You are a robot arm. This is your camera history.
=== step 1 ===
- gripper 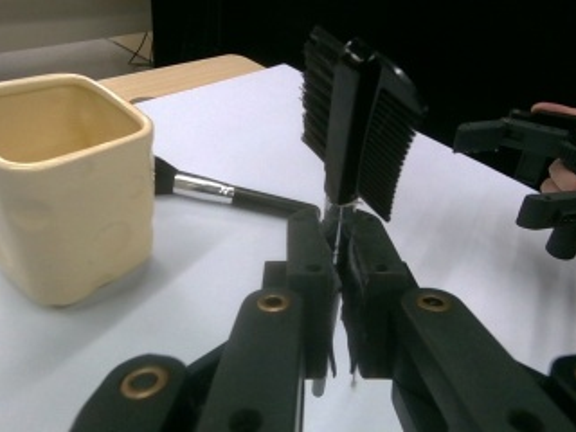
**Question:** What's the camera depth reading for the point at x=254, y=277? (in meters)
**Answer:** 0.291 m

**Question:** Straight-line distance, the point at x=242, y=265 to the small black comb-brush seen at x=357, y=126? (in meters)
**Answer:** 0.231 m

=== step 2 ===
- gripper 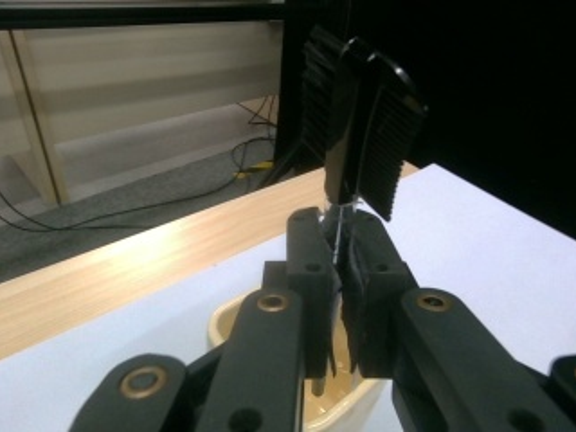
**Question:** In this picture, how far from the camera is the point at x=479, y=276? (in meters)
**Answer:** 0.413 m

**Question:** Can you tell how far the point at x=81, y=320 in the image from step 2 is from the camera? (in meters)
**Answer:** 0.336 m

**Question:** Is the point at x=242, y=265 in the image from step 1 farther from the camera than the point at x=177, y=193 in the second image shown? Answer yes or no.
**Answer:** no

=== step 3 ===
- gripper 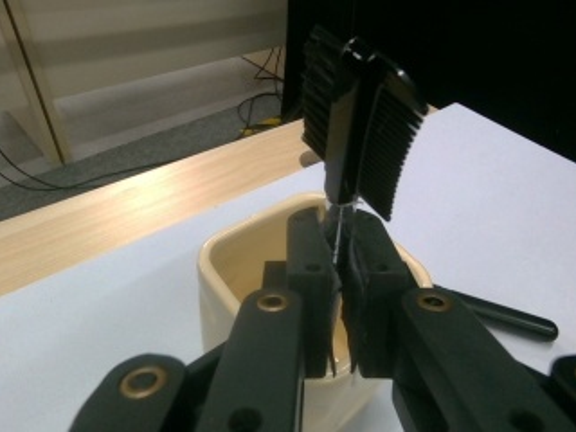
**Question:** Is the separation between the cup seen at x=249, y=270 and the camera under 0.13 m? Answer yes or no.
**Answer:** no

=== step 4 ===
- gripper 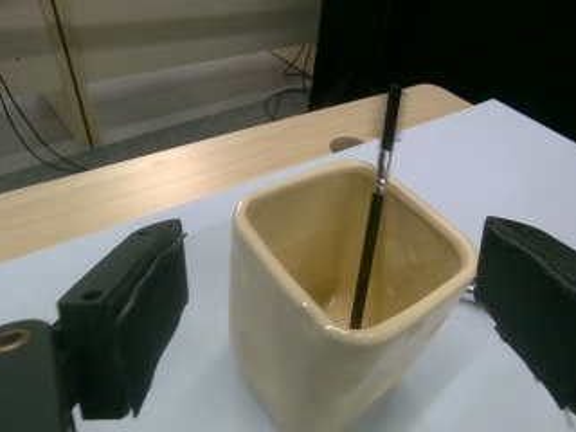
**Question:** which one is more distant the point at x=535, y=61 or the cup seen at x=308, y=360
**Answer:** the point at x=535, y=61

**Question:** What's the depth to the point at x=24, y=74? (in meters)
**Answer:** 1.122 m

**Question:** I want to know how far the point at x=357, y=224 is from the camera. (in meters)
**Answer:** 0.210 m

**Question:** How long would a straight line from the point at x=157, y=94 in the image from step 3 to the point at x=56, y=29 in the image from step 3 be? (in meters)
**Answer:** 0.471 m

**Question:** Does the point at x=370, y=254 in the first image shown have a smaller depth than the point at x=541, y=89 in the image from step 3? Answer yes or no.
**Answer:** yes

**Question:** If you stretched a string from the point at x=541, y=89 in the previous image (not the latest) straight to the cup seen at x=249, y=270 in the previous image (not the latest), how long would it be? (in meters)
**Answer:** 0.943 m

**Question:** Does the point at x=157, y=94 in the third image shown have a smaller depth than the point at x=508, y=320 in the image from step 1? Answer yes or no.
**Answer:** no

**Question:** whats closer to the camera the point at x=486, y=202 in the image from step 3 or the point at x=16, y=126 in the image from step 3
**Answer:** the point at x=486, y=202 in the image from step 3

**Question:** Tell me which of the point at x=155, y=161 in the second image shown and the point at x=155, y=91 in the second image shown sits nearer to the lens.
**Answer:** the point at x=155, y=91 in the second image shown

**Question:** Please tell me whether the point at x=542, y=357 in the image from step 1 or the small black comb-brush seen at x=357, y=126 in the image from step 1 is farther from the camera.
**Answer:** the point at x=542, y=357 in the image from step 1

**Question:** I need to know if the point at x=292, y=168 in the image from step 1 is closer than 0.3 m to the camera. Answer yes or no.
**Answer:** no

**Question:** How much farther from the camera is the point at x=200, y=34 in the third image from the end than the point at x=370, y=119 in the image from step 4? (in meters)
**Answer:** 0.936 m

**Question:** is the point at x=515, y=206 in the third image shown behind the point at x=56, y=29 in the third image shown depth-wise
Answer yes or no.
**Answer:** no

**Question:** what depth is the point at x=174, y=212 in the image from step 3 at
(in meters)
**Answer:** 0.359 m

